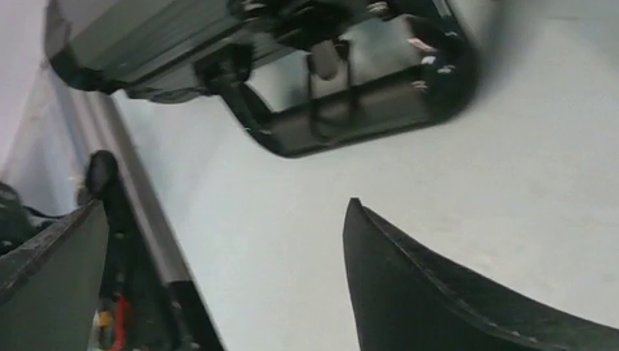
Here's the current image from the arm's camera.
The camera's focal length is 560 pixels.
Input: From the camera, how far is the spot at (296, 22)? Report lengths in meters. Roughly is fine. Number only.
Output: 0.25
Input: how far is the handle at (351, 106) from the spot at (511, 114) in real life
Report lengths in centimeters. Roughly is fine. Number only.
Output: 7
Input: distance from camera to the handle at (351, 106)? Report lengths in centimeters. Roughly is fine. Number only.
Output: 26
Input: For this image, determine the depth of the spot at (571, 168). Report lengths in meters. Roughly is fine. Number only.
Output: 0.22
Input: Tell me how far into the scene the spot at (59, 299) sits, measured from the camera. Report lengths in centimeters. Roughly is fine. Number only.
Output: 10
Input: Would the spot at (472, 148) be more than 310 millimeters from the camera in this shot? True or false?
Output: false
